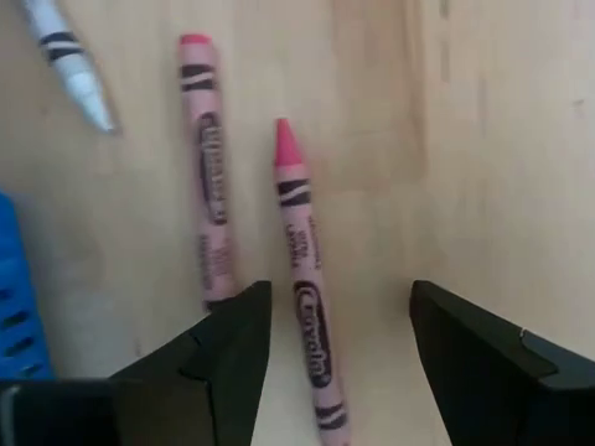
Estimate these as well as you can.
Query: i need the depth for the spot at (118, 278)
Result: 11 cm
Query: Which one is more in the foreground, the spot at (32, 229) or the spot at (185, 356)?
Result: the spot at (185, 356)
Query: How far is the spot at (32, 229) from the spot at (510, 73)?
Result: 14 cm
